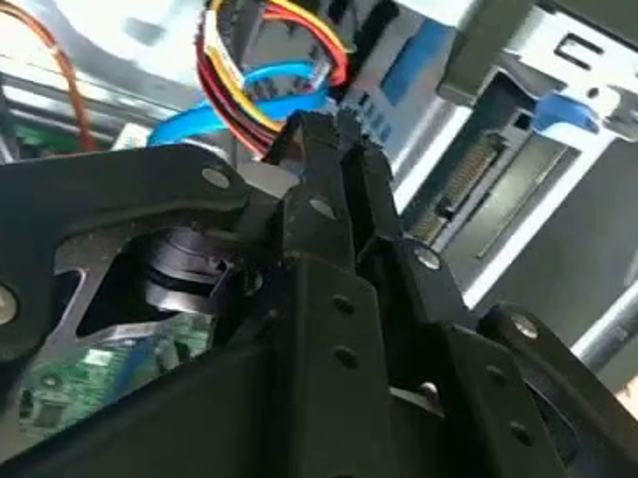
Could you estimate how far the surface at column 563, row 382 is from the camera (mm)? The depth is 110 mm.
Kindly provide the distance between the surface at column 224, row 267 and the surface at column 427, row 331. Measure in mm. 34 mm or so.
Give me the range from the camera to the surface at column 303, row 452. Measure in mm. It's about 66 mm away.
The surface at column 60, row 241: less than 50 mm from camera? nope
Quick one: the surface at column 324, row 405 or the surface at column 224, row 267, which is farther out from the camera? The surface at column 224, row 267, I'd say.
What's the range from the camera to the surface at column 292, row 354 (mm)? The depth is 79 mm.
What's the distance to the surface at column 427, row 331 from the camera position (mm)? Estimated at 105 mm.
